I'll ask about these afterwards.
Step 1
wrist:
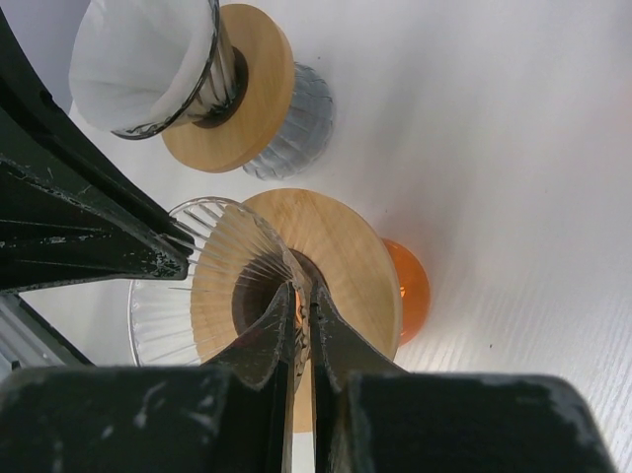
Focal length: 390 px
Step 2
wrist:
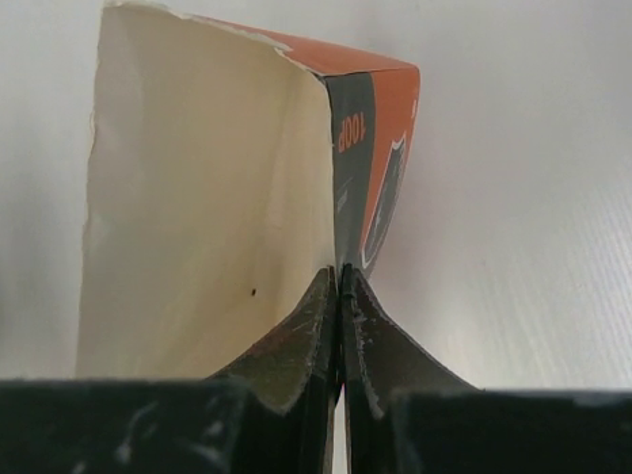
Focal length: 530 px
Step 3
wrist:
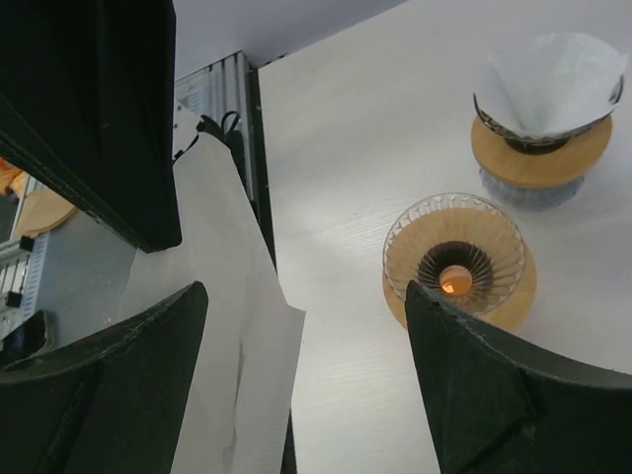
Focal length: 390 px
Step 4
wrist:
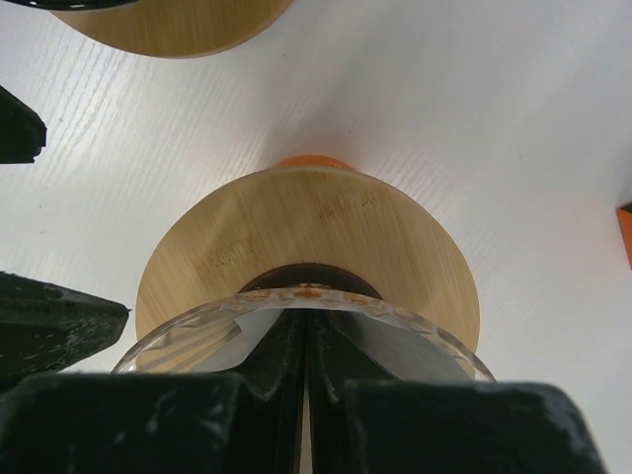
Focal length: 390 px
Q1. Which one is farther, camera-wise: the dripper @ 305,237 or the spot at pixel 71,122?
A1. spot at pixel 71,122

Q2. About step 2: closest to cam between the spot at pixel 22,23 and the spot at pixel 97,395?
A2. spot at pixel 97,395

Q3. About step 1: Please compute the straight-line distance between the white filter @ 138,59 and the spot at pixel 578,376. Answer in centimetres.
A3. 34.6

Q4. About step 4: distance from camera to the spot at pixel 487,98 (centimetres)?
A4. 23.7

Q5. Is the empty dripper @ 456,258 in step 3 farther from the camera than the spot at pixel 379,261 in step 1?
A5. yes

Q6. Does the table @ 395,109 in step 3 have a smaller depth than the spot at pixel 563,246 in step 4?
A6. no

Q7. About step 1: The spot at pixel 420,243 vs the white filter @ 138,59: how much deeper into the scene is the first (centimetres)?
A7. 5.3

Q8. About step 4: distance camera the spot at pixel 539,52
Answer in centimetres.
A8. 22.7

